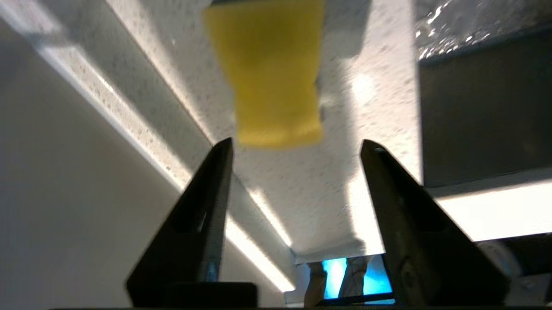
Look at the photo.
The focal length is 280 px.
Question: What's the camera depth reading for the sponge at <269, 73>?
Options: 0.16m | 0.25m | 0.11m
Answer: 0.16m

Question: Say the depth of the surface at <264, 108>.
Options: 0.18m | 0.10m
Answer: 0.18m

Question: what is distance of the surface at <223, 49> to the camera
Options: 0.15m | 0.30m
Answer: 0.15m

